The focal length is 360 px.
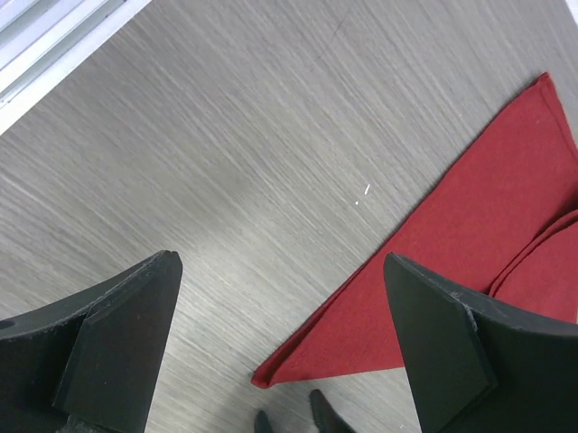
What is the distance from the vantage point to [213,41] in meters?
0.29

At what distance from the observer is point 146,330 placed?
0.11 metres

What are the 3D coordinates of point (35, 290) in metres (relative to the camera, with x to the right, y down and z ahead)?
(-0.185, 0.053, 0.256)

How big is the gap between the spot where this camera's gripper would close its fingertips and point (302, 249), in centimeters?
18.5

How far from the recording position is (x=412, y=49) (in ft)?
1.18

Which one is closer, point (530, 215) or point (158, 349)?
point (158, 349)

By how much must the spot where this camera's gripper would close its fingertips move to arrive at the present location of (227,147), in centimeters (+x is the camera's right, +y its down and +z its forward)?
(-4.9, -7.8, 14.9)

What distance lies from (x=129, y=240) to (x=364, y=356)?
0.840ft

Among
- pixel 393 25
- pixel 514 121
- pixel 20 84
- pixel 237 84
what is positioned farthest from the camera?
pixel 514 121

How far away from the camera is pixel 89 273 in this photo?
268mm

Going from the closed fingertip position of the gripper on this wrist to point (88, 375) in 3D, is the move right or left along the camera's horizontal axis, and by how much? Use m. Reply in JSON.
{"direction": "left", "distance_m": 0.043}

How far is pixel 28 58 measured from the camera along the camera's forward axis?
24.0 centimetres

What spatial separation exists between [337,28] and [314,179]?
141mm

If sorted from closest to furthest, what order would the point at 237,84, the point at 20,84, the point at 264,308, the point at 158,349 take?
the point at 158,349 → the point at 20,84 → the point at 237,84 → the point at 264,308

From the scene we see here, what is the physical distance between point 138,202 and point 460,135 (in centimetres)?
33.9

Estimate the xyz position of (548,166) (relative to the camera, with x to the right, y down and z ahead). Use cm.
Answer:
(33.2, -6.7, 45.0)

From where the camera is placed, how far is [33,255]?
0.25 metres

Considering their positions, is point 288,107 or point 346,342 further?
point 346,342

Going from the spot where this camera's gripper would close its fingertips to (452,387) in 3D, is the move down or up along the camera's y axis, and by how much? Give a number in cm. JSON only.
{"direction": "down", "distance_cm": 2.5}

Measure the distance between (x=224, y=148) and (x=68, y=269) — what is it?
151 mm

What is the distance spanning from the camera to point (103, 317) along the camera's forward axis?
87 millimetres

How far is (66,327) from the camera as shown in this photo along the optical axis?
0.240 feet

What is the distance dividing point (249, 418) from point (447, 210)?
0.30 metres

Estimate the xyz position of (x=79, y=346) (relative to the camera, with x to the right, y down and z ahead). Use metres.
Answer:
(-0.046, 0.028, 0.077)

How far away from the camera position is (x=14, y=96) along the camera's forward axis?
0.24 metres

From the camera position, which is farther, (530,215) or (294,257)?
(530,215)

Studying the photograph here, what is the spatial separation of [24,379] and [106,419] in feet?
0.12
